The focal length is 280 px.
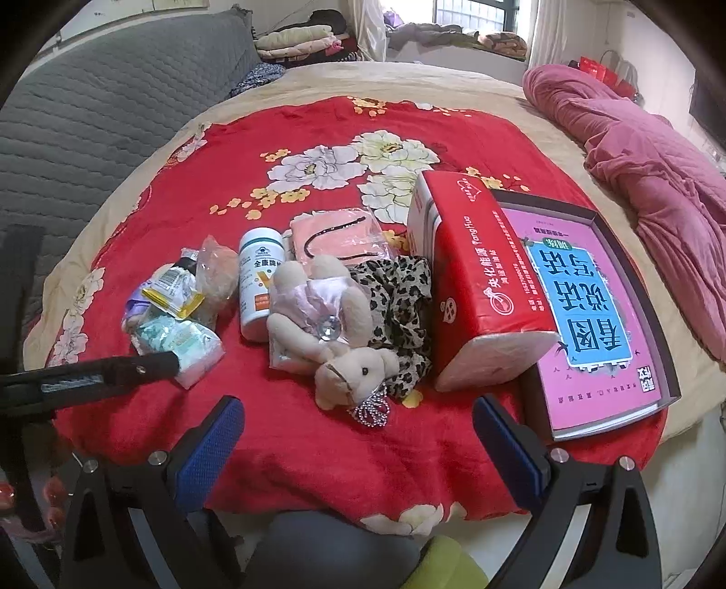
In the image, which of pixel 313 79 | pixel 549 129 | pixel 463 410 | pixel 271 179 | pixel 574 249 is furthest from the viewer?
pixel 313 79

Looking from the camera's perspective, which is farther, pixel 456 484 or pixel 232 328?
pixel 232 328

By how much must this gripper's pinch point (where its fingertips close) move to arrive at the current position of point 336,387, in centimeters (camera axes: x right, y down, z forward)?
(-1.6, 0.8, 4.2)

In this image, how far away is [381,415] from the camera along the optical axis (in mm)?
173

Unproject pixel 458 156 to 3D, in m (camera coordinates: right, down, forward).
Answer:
(0.179, -0.292, 0.423)

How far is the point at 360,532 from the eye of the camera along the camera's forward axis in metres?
0.154

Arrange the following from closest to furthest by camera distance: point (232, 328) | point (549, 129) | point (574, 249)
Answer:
point (232, 328) → point (574, 249) → point (549, 129)

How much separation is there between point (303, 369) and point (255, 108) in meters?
1.090

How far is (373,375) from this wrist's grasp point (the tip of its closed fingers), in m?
0.046

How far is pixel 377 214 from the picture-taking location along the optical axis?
12.84 inches

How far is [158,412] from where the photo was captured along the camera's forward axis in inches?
7.57

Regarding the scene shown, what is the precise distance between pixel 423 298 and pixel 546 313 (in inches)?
3.28

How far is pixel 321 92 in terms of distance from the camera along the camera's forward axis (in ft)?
2.689

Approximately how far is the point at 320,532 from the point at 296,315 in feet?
0.521

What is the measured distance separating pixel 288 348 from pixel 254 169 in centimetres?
42.5

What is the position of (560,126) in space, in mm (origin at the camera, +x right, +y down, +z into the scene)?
(724, -691, 629)

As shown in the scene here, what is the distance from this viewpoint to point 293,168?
43.3 centimetres

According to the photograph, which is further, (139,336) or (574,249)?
(574,249)

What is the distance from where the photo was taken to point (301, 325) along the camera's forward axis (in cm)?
18.0

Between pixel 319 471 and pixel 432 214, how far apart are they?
0.673ft

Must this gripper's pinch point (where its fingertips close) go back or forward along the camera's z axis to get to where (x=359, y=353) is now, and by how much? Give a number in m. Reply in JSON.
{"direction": "forward", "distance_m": 0.048}

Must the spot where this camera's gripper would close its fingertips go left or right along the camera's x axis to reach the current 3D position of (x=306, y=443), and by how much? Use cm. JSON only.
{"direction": "left", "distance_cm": 3.8}

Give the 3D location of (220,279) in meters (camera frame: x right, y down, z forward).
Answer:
(-0.124, -0.033, 0.224)

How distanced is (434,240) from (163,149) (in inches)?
37.96

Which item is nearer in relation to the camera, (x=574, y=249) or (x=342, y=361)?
(x=342, y=361)

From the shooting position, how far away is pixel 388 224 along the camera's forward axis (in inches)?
12.37

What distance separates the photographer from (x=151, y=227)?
383 millimetres
